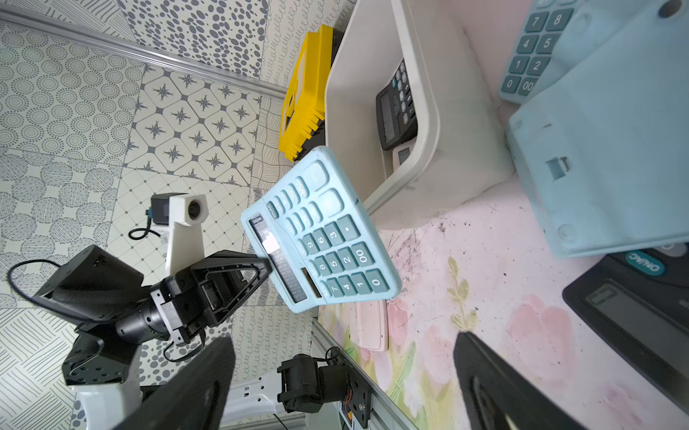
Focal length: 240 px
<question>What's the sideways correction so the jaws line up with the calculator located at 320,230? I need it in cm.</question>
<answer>1.8 to the left</answer>
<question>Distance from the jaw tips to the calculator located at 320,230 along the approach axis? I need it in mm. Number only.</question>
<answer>101</answer>
